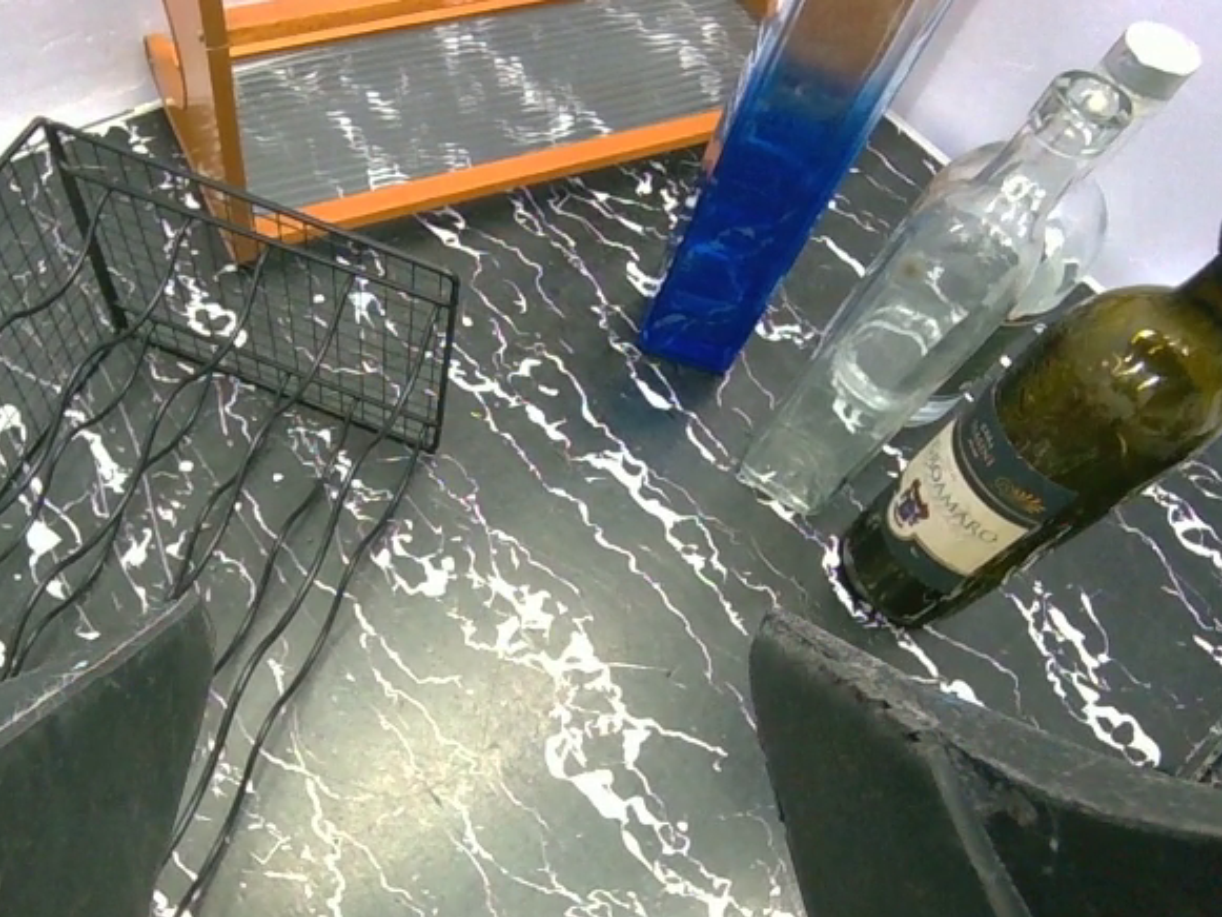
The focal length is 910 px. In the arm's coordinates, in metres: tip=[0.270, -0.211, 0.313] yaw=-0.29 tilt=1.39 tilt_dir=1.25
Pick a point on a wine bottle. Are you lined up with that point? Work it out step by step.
Wine bottle: at (1119, 394)
Spot straight below the gripper: (382, 874)
Error right in the image ≈ 0.259 m
Error up in the image ≈ 0.148 m
Image right, in the arm's axes = (cos(yaw), sin(yaw)) = (cos(-0.29), sin(-0.29)) = (0.958, -0.286)
Image up, in the arm's axes = (-sin(yaw), cos(yaw)) = (0.286, 0.958)
Move = error right × image right + error up × image up = 0.259 × (0.958, -0.286) + 0.148 × (0.286, 0.958) = (0.290, 0.068) m
Goal = tip + move = (0.270, -0.211) + (0.290, 0.068) = (0.560, -0.143) m
Length of the move = √(0.290² + 0.068²) = 0.298 m
Lined up (within 0.02 m)? 0.298 ≥ 0.02, so no
